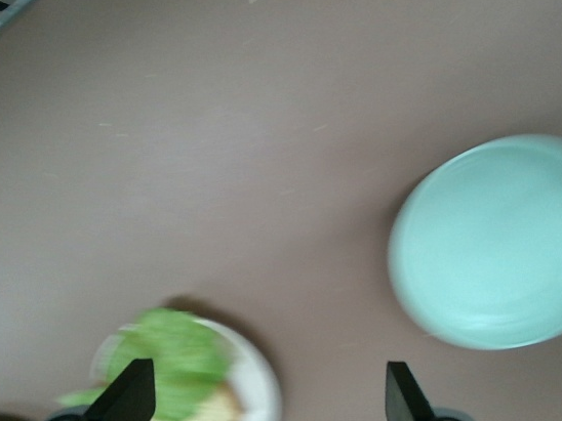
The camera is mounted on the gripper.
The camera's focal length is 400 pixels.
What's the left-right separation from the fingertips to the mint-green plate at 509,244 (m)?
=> Just about 0.210 m to the right.
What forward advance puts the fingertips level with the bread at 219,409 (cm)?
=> 25.5 cm from the fingertips.
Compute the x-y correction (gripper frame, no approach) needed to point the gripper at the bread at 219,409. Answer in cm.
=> Aligning the claw with the bread at 219,409 in the end effector's frame takes 7.6 cm to the left and 17.4 cm down.
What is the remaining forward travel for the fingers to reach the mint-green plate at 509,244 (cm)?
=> 21.1 cm in the pointing direction.
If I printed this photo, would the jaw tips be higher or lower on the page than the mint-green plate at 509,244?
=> The jaw tips are lower in the photo.
